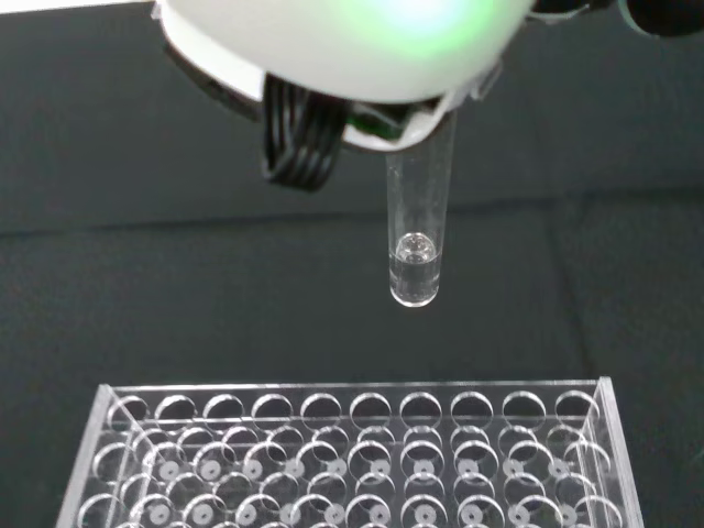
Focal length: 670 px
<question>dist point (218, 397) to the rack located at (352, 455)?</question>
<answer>8.9 cm.</answer>
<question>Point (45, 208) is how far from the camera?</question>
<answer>54.1 cm.</answer>
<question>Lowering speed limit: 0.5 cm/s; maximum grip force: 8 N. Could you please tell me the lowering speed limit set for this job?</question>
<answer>The lowering speed limit is 0.5 cm/s.</answer>
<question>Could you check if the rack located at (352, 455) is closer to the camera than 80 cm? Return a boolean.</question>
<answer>True</answer>
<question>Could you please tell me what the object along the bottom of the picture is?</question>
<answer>It is a clear plastic rack with rows of round holes.</answer>
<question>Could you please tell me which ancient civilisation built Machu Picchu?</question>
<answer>The Inca</answer>
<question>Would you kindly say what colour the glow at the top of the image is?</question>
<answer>Bright green</answer>
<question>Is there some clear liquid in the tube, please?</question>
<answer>Yes, near the bottom.</answer>
